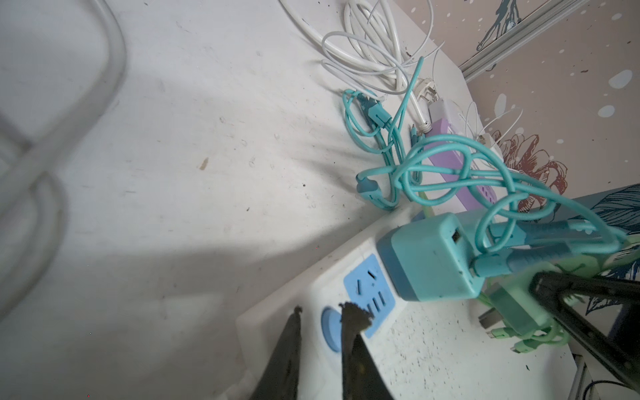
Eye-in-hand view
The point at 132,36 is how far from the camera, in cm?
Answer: Approximately 12.4 cm.
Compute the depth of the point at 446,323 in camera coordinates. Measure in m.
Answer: It's 0.223 m away.
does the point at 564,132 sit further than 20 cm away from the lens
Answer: Yes.
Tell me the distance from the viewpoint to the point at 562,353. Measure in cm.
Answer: 41.3 cm or so.
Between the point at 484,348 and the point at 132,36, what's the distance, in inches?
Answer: Roughly 15.7 in.
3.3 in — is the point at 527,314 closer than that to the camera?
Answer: No.
